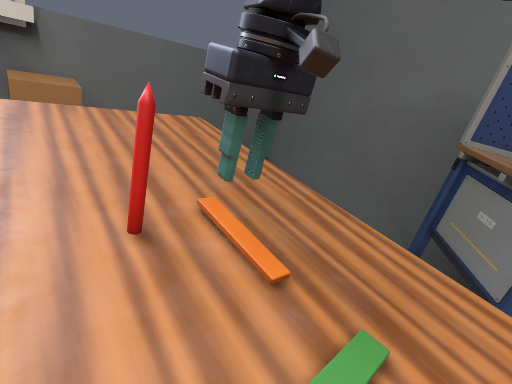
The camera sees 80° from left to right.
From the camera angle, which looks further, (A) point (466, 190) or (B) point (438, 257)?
(B) point (438, 257)

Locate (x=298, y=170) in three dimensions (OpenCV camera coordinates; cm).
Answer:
(38.3, -19.4, 274.1)

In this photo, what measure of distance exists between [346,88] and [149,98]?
2.284 meters

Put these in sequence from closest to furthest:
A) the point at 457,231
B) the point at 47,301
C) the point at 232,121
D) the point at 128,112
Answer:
1. the point at 47,301
2. the point at 232,121
3. the point at 128,112
4. the point at 457,231

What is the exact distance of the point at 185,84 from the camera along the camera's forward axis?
7.204 feet

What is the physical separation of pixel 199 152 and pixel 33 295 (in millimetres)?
422

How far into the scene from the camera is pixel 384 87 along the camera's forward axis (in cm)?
207.4

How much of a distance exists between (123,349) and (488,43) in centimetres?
213.6

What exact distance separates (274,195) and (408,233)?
181.5 cm

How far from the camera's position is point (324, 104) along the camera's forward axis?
8.100 ft

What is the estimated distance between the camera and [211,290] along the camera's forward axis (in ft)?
0.926

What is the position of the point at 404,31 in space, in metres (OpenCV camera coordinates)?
(0.951, -1.028, 1.946)

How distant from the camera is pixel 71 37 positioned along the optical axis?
5.539ft

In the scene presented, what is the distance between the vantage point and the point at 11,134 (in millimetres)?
478

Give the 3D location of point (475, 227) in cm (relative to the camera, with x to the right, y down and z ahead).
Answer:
(73.1, 11.8, 101.2)

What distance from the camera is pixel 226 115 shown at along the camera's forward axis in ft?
1.032

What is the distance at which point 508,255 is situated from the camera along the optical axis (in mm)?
853

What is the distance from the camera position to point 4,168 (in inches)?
15.11

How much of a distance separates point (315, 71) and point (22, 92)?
1738 mm

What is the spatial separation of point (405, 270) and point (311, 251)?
5.13 inches

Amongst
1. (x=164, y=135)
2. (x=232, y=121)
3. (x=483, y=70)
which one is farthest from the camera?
(x=483, y=70)

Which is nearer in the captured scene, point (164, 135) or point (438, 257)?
point (164, 135)

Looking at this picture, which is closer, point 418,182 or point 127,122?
point 127,122
